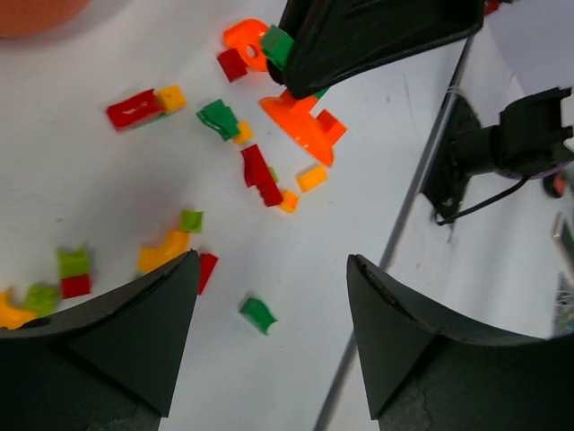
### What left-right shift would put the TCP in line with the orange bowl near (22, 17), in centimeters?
14.0 cm left.

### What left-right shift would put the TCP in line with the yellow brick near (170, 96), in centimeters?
8.0 cm left.

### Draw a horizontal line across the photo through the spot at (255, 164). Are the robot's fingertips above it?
No.

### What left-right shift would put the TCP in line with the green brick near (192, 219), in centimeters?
6.3 cm left.

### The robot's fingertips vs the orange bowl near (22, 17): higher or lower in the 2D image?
Lower.

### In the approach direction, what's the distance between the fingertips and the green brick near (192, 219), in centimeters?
8.0 cm.

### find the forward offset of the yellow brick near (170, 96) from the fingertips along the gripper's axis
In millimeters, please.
148 mm.

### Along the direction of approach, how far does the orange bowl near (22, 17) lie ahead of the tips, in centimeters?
12.4 cm.

